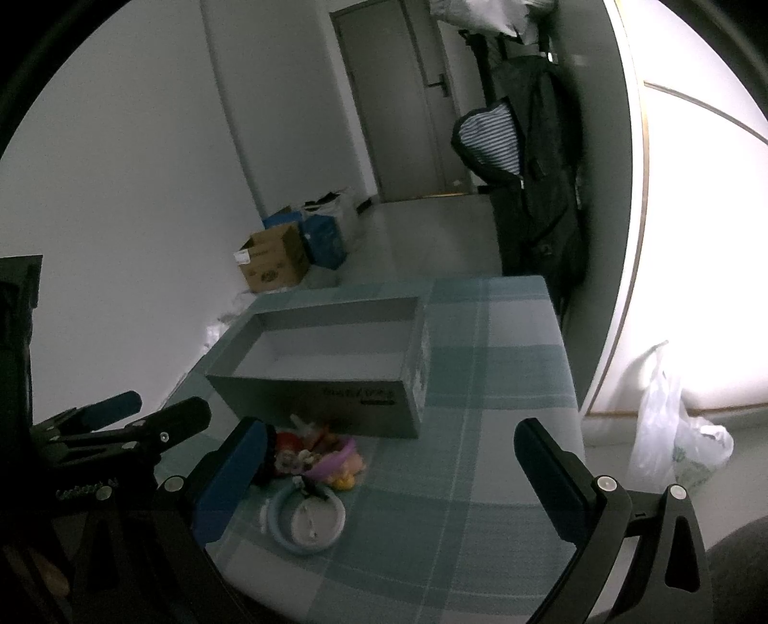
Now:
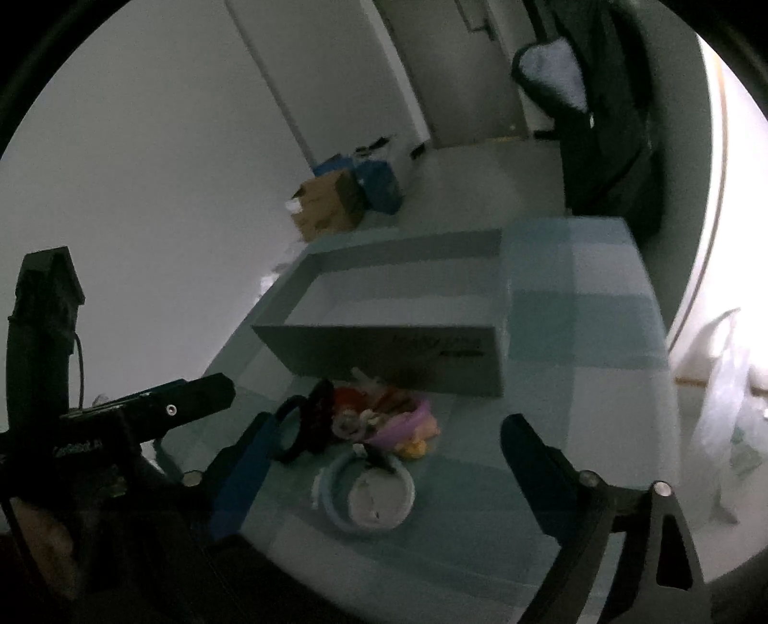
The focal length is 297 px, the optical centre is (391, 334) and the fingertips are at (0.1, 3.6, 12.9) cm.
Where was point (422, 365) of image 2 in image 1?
[348, 413]
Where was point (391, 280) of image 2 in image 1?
[325, 339]
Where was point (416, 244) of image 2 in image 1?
[345, 308]
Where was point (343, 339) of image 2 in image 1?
[283, 390]
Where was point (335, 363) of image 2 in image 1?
[276, 410]
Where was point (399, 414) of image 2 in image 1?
[330, 453]
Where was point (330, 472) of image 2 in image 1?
[274, 502]
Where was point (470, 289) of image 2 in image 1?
[388, 348]
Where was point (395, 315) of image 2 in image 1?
[329, 370]
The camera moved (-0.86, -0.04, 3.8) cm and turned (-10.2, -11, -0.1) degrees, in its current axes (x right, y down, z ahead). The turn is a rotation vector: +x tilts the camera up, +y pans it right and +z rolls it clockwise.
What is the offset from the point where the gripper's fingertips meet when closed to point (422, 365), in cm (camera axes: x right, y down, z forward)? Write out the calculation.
In image 1: (348, 413)
Lens distortion: too large to triangulate
Depth by eye: about 17.0 cm
Right of the camera = (x - centre x) * depth / focal length = (422 - 391) * 17.0 / 297 = 1.8 cm
Down from the camera = (y - centre y) * depth / focal length = (365 - 334) * 17.0 / 297 = 1.8 cm
Offset = (right, down, depth) - fingertips = (1.8, 1.8, 17.0) - (0.1, 3.6, 12.9) = (1.7, -1.8, 4.1) cm
Between the fingers? no
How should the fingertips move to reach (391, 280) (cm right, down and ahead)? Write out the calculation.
In image 1: (325, 339)
Lens distortion: small
With the camera's turn undone = (325, 339) rotated by (10.2, 11, 0.1) degrees = (383, 286)
Parallax in x = 383 - 391 = -8 px, too small to triangulate
Depth by eye: about 25.6 cm
Right of the camera = (x - centre x) * depth / focal length = (391 - 391) * 25.6 / 297 = 0.0 cm
Down from the camera = (y - centre y) * depth / focal length = (280 - 334) * 25.6 / 297 = -4.7 cm
Offset = (right, down, depth) - fingertips = (0.0, -4.7, 25.6) - (0.1, 3.6, 12.9) = (-0.1, -8.3, 12.7) cm
Between the fingers? no
